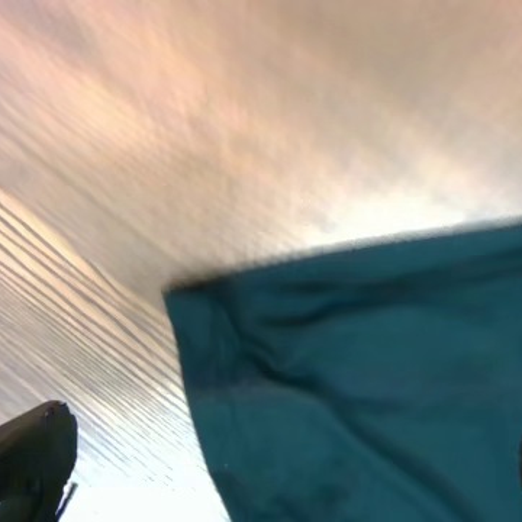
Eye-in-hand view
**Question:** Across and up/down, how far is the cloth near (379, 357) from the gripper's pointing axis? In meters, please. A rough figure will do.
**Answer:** 0.05 meters right / 0.13 meters down

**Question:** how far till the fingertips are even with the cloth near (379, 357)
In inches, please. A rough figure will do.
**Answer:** 8 inches

